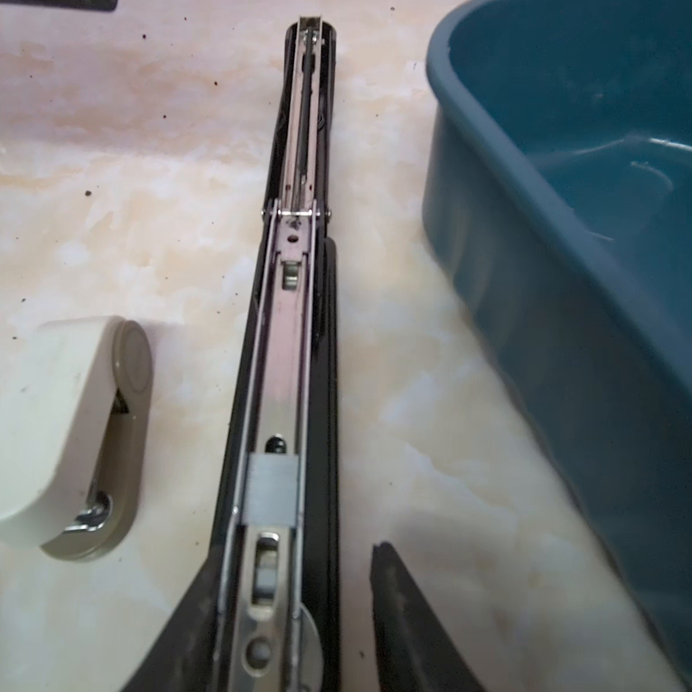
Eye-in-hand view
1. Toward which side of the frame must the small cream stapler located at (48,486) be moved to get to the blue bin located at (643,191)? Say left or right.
right
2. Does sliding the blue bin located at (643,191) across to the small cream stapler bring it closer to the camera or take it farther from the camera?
closer
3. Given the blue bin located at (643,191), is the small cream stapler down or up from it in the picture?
down
